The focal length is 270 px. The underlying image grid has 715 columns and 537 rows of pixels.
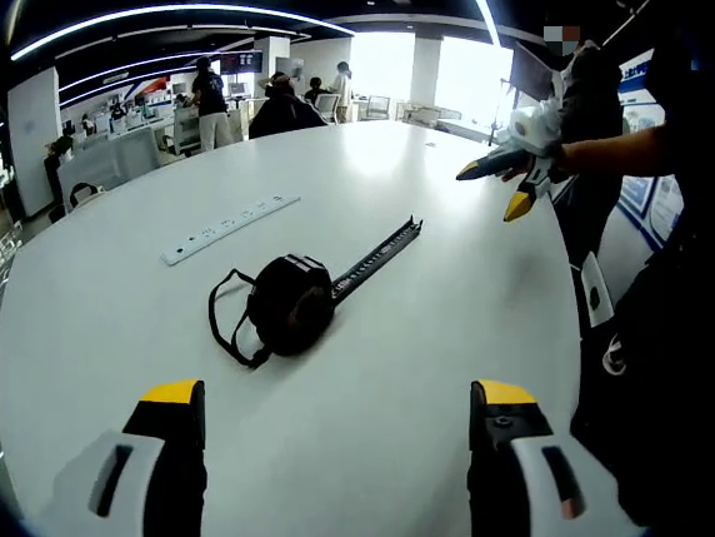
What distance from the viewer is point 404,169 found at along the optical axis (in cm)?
76.1

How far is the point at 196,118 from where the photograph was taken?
7.032 ft

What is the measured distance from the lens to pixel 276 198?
0.515 metres

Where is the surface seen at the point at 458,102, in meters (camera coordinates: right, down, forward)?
(2.088, -3.368, 4.305)

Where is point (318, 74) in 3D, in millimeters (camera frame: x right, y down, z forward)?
(-946, -4838, 5225)

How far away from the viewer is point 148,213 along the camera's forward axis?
1.455 feet

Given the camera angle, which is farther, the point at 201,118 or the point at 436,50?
the point at 436,50

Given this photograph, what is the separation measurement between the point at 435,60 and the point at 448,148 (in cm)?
484.6

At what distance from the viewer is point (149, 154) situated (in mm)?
702

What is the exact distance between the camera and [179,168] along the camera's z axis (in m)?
0.685

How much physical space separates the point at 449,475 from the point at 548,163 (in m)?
0.410

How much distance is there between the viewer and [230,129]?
244.8cm

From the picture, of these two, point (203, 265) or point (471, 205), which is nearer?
point (203, 265)

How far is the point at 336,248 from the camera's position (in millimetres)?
401

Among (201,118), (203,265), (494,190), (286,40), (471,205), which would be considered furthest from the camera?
(286,40)

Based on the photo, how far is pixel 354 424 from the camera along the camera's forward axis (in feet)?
0.663

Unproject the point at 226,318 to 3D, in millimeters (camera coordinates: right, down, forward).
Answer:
(-150, 59, 274)

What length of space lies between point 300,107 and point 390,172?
1.035 m

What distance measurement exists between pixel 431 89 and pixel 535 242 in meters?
5.515

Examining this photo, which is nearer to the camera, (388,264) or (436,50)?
(388,264)

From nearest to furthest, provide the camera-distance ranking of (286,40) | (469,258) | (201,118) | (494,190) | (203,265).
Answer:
(203,265), (469,258), (494,190), (201,118), (286,40)

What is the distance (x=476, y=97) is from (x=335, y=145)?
4.970 metres

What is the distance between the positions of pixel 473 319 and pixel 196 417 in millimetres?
317
